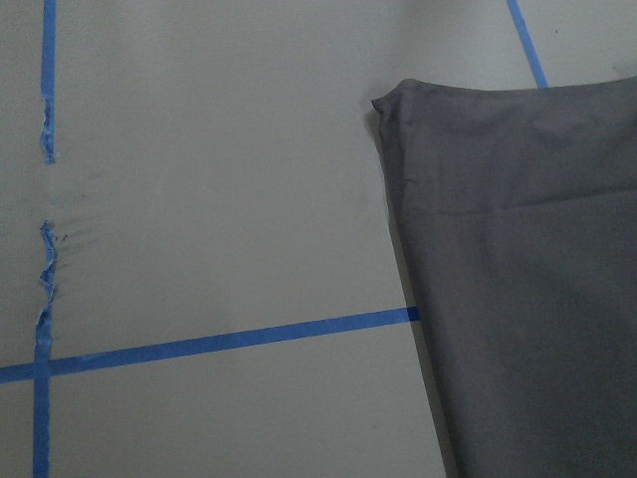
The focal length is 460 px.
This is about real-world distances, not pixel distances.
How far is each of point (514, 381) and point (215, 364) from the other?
199mm

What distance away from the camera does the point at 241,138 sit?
352 mm

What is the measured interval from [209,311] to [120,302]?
0.192 feet

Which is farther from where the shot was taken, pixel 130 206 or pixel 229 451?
pixel 130 206

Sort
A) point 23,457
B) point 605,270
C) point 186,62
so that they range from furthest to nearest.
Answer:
point 186,62, point 605,270, point 23,457

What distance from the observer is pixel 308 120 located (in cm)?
36.2

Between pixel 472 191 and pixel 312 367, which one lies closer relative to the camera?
pixel 312 367

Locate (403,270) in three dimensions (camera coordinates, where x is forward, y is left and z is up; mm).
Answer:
(330, -60, -20)

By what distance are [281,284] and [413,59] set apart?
22.2 cm

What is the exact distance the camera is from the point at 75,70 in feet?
1.175

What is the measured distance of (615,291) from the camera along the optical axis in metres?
0.336

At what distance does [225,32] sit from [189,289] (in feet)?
0.708

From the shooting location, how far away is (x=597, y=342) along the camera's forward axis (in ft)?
1.061

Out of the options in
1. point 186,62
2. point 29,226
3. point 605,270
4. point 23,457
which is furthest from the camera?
point 186,62

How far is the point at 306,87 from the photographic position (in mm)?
371

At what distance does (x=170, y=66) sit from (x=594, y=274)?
360 millimetres

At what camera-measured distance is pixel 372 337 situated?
0.313m

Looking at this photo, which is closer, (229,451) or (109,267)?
(229,451)

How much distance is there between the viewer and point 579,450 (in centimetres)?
30.1

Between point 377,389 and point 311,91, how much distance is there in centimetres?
23.2

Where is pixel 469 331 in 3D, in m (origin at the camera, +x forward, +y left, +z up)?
(0.317, -0.103, -0.061)

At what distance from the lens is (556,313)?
0.328 m

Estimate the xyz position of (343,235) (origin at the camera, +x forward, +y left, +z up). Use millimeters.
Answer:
(334, -18, 4)
